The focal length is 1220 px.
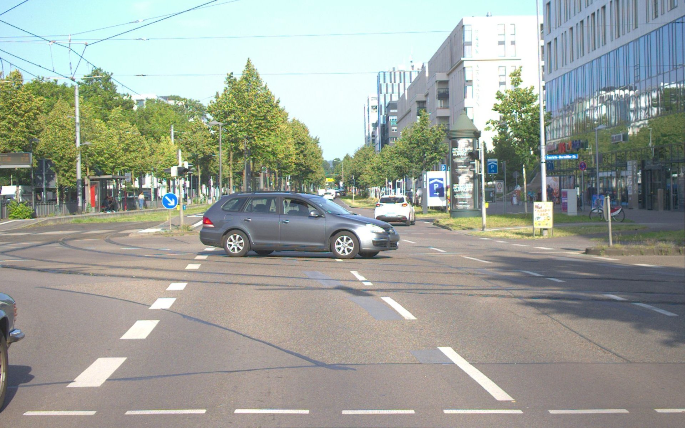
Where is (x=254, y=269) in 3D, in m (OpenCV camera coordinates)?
(-1.59, 1.11, 22.71)

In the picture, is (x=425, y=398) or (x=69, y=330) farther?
(x=69, y=330)

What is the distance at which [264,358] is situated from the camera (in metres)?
10.9

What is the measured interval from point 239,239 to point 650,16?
54.8 meters

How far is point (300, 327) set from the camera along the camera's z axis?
43.1ft

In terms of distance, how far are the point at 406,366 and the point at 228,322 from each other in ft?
12.2

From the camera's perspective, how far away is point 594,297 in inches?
649

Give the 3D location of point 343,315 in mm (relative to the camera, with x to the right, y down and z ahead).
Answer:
(31, 1217, 14095)

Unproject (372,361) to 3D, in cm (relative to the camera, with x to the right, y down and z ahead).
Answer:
(28, 131, 1064)

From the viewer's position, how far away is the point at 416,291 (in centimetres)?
1759

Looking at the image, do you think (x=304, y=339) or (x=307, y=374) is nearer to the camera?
(x=307, y=374)

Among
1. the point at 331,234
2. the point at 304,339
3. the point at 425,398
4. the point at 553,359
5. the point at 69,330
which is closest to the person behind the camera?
the point at 425,398

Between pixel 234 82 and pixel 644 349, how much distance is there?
5547 centimetres

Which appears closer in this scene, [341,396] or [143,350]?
[341,396]

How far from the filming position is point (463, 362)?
1061cm

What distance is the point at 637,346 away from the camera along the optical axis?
456 inches

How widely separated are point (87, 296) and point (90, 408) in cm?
889

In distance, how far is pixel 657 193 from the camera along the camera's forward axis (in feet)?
252

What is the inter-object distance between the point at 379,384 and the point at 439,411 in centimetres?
114

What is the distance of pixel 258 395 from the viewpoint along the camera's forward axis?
29.4 ft

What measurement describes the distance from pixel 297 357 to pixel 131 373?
166 cm

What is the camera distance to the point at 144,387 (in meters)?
9.24

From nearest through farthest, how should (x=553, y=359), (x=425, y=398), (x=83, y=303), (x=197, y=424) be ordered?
(x=197, y=424) < (x=425, y=398) < (x=553, y=359) < (x=83, y=303)
